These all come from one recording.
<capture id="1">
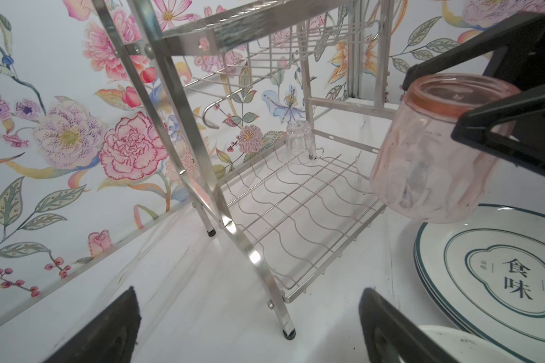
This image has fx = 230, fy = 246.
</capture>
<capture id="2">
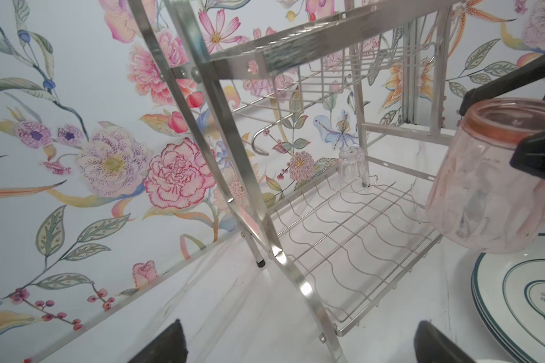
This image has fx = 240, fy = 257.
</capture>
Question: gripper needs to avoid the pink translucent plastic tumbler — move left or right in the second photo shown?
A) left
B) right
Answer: A

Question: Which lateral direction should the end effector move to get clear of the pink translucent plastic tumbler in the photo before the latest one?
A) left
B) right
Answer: A

